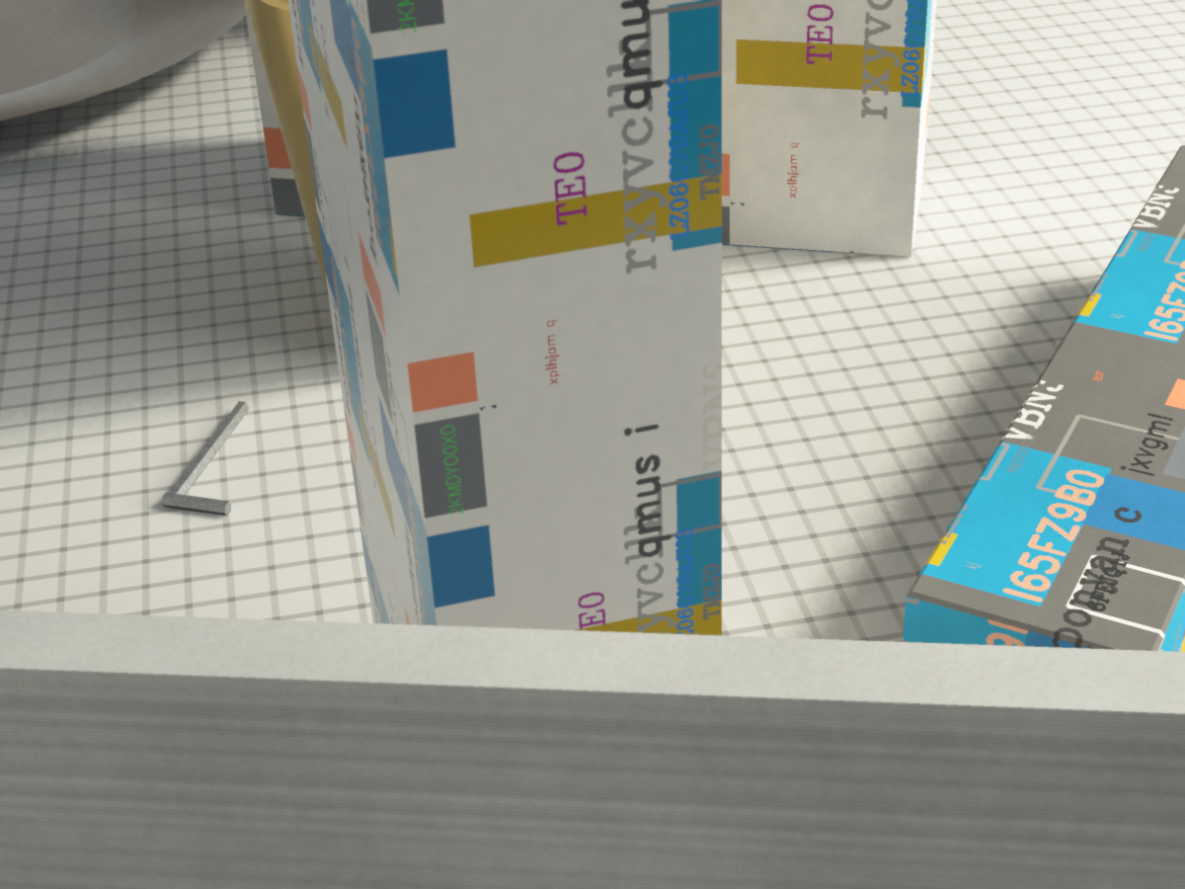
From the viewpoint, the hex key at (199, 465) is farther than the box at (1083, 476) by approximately 7.8 centimeters.
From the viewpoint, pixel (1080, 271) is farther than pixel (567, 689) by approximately 30.9 centimeters.
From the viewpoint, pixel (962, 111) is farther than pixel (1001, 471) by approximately 22.7 centimeters.
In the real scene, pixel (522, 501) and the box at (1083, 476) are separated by 16.3 centimeters, point to point.
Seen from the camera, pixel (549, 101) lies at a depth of 21.6 centimeters.
